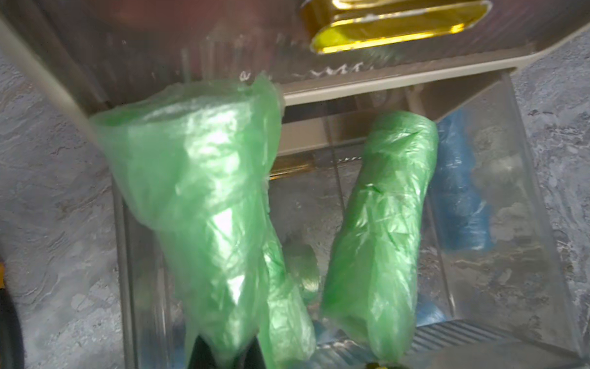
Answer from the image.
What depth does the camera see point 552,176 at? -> approx. 35.8 cm
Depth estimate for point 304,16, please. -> approx. 8.8 cm
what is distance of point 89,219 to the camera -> approx. 24.3 cm
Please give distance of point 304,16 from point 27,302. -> approx. 27.7 cm
